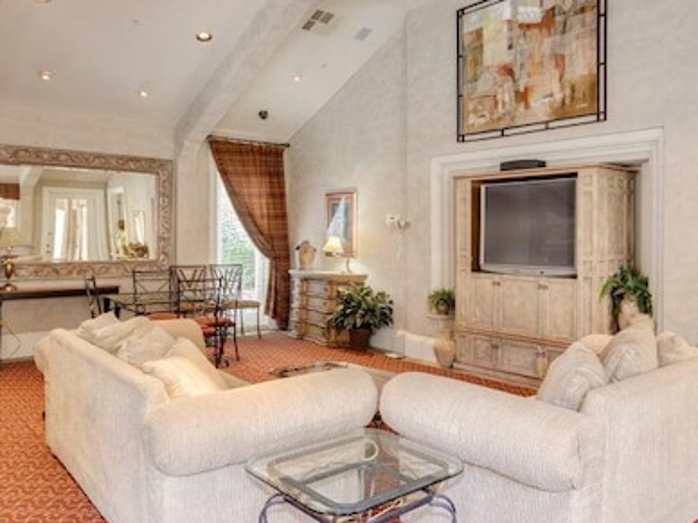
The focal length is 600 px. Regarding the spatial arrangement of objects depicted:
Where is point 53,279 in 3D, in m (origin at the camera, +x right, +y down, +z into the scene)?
(-3.35, 0.19, 7.33)

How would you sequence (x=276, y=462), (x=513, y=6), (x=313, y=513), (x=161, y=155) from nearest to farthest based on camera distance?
(x=313, y=513) < (x=276, y=462) < (x=513, y=6) < (x=161, y=155)

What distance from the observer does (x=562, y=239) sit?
510 cm

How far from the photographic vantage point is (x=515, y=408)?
7.51 ft

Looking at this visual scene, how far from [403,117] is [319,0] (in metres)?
1.93

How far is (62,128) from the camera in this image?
7300mm

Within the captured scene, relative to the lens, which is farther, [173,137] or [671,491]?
[173,137]

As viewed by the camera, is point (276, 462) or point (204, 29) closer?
point (276, 462)

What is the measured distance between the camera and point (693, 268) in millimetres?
4305

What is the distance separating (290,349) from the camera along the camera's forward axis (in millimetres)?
7458

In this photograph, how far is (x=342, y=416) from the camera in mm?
2710

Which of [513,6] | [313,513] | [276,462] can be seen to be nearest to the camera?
[313,513]

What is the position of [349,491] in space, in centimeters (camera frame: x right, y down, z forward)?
(1, 84, 223)

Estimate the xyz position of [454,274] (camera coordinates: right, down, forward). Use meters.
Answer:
(1.14, 0.13, 6.37)

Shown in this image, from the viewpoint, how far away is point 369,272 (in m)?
7.56

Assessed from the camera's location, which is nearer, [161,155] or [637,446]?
[637,446]

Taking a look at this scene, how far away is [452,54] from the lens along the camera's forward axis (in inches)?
242

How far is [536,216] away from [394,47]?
10.0ft

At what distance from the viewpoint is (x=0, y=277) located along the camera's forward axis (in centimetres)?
707

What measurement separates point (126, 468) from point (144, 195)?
221 inches

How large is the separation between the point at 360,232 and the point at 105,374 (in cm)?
497

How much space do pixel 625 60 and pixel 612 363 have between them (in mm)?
3131

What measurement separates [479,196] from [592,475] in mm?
4028
